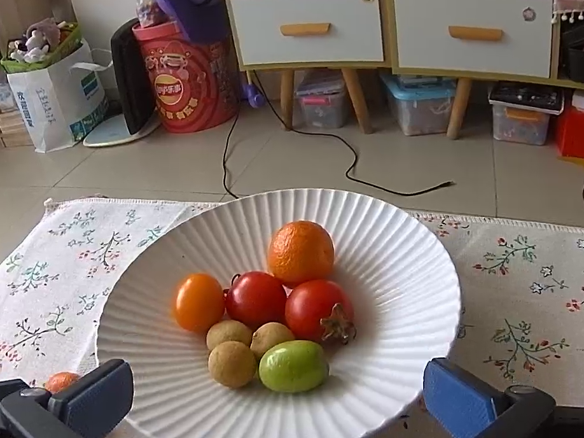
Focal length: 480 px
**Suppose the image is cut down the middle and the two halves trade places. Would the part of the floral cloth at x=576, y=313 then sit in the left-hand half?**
yes

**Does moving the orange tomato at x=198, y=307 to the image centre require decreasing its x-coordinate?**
no

